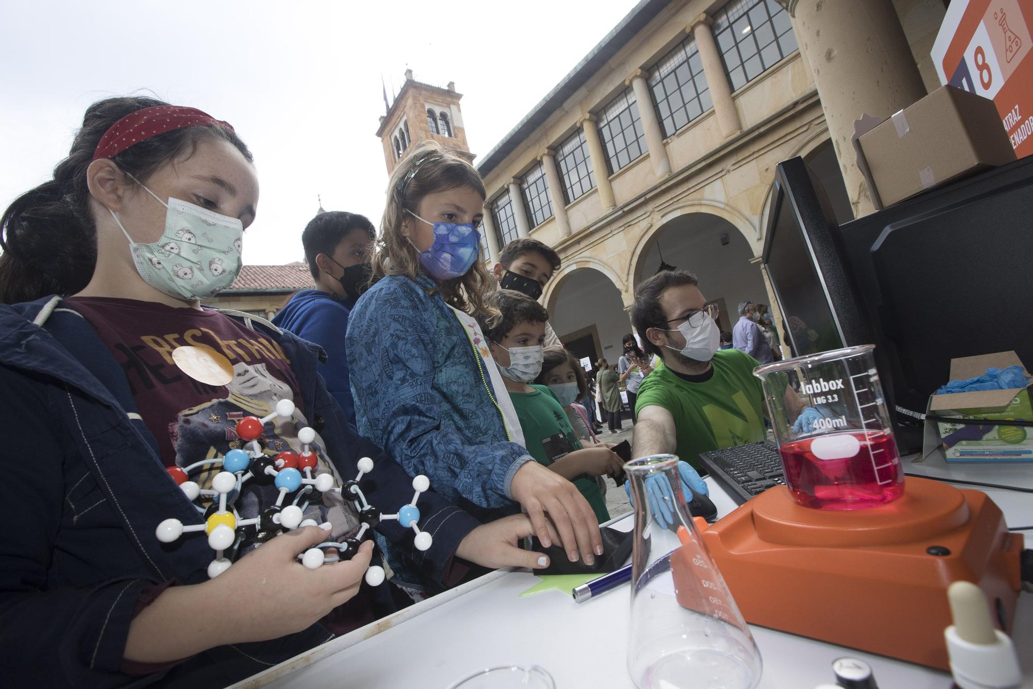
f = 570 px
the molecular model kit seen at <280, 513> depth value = 43.1 centimeters
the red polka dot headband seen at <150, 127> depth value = 68.9 centimeters
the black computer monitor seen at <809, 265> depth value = 72.9 centimeters
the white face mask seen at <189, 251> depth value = 67.9 centimeters
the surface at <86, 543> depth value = 50.5 centimeters
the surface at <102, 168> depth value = 67.1 centimeters
